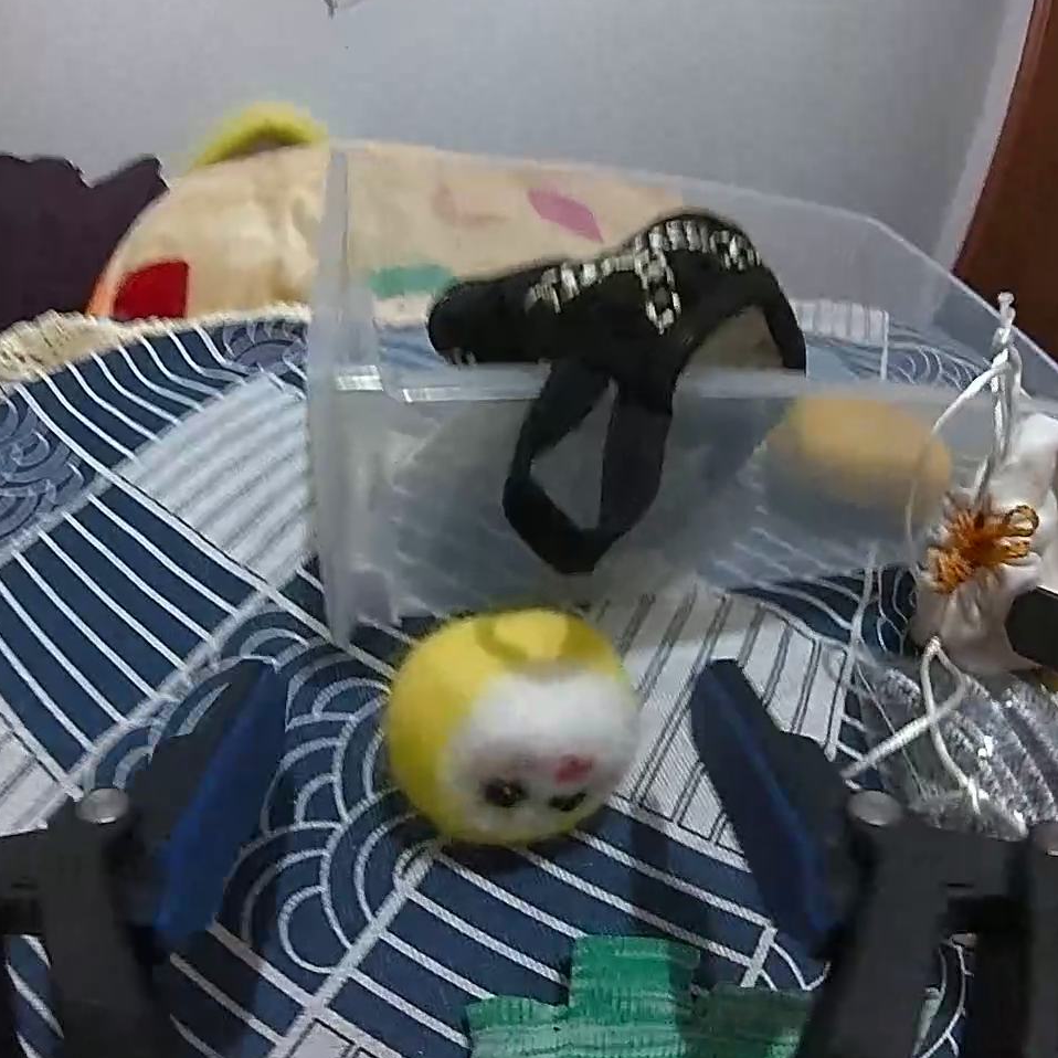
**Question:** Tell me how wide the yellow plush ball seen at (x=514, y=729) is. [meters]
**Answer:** I'd put it at 0.047m.

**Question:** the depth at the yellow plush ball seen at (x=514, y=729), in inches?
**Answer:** Maybe 4.2in.

